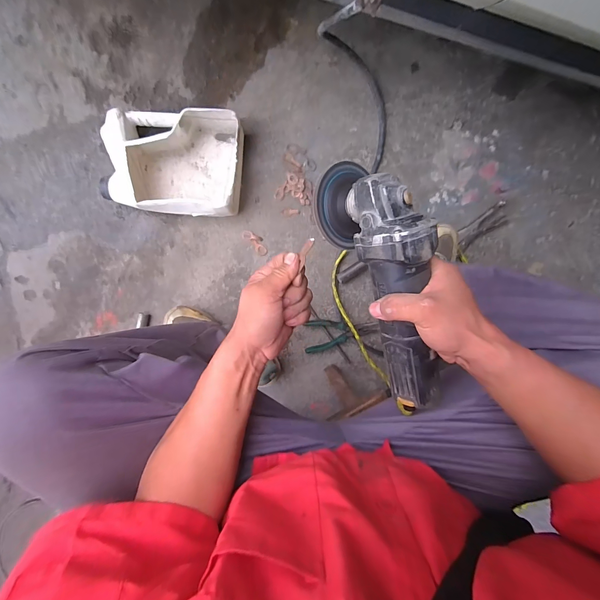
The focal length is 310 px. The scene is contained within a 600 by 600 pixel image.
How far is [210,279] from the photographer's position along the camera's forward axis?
0.729 m

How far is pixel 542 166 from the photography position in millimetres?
746

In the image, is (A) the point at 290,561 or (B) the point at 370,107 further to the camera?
(B) the point at 370,107

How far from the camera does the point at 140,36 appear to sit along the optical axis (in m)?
0.671

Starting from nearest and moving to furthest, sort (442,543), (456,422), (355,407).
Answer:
(442,543), (456,422), (355,407)

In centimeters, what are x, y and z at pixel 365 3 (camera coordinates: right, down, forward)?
(8.8, -39.8, 41.4)

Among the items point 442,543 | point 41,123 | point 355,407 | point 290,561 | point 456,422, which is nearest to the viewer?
point 290,561

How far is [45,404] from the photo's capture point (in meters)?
0.269

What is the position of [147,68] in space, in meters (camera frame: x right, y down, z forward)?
(-0.342, -0.517, 0.684)

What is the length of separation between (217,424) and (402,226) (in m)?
0.268

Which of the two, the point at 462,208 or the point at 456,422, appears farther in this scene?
the point at 462,208

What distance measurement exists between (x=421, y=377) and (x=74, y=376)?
34.8 cm

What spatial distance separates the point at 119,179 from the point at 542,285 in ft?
2.537

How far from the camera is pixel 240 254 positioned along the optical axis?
2.397 feet

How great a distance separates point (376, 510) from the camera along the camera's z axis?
0.867 feet

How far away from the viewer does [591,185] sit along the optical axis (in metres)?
0.757

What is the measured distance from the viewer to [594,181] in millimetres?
757

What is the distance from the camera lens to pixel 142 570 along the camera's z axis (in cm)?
23.0

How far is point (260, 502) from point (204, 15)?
3.043ft

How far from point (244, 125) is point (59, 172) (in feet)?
1.411

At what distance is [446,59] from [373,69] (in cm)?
16.9

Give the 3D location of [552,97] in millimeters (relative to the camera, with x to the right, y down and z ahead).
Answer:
(586, -471, 722)

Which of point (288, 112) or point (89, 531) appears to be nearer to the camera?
point (89, 531)
